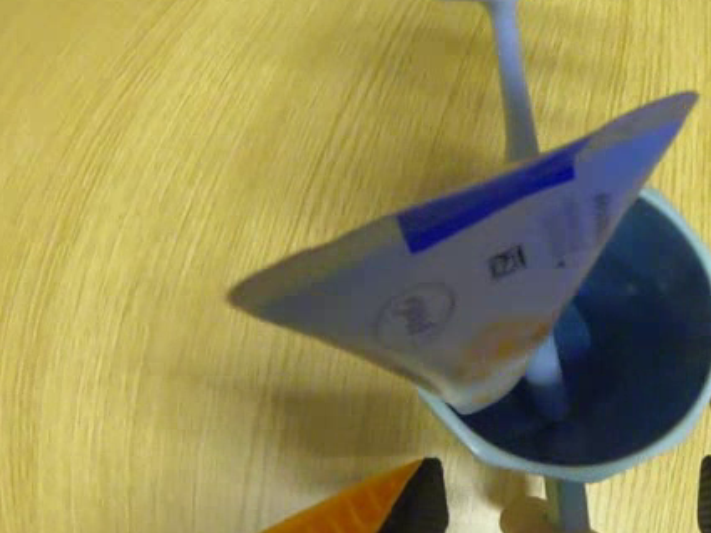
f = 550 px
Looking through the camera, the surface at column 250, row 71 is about 27.9 cm away.
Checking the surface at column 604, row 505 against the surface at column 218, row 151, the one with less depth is the surface at column 604, row 505.
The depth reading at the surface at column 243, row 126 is 26.9 cm.
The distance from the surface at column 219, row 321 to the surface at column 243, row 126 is 11.0 cm.
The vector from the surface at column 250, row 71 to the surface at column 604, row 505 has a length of 30.4 cm.
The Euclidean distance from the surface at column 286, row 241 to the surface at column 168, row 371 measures 8.9 cm.
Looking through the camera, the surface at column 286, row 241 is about 24.8 cm away.
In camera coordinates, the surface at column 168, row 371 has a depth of 24.0 cm.
